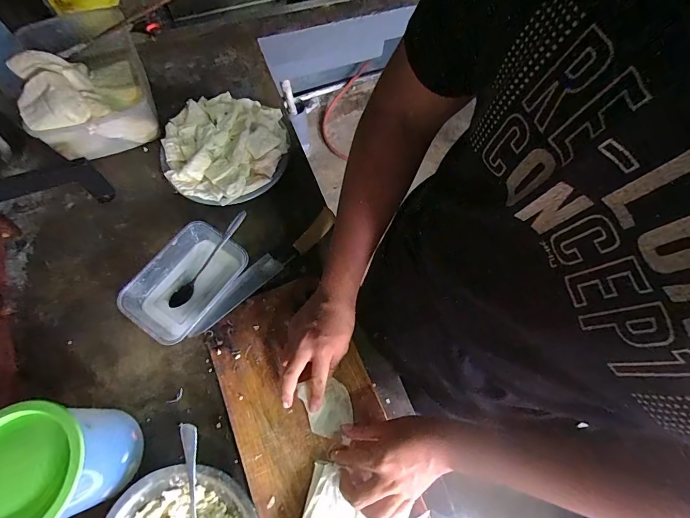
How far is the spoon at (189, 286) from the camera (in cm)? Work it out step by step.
Edge pixels: (246, 213), (171, 307)
Actual size parallel to the image plane: about 18.5 cm
Size in the image = sqrt((246 - 171)^2 + (307 - 213)^2) = 120 px
Focal length: about 360 px
Depth = focal length * actual size / size in the image = 360 * 18.5 / 120 = 55.5 cm
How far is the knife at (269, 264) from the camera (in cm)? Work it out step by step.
Edge pixels: (187, 335), (334, 218)
Actual size parallel to the image plane: about 28.9 cm
Size in the image = sqrt((334 - 187)^2 + (335 - 218)^2) = 188 px
Depth = focal length * actual size / size in the image = 360 * 28.9 / 188 = 55.3 cm
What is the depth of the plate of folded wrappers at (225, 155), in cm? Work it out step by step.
Edge pixels: (161, 145), (289, 145)
Actual size parallel to the image plane: about 22.2 cm
Size in the image = 289 - 161 = 128 px
Depth = focal length * actual size / size in the image = 360 * 22.2 / 128 = 62.4 cm
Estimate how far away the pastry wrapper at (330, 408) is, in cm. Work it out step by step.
Edge pixels: (307, 381), (330, 438)
Actual size parallel to the image plane: about 8.2 cm
Size in the image = sqrt((330 - 307)^2 + (438 - 381)^2) = 61 px
Depth = focal length * actual size / size in the image = 360 * 8.2 / 61 = 48.4 cm
